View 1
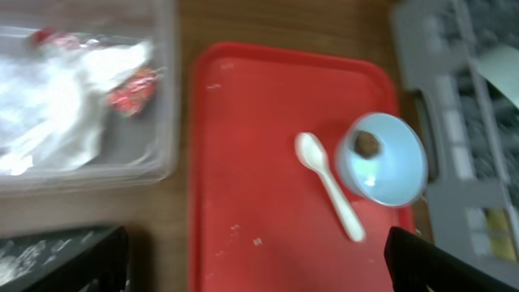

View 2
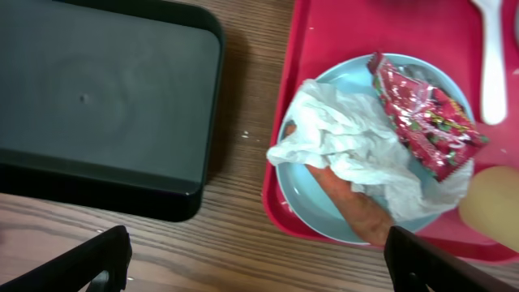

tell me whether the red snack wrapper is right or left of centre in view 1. Left.
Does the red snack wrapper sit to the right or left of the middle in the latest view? Right.
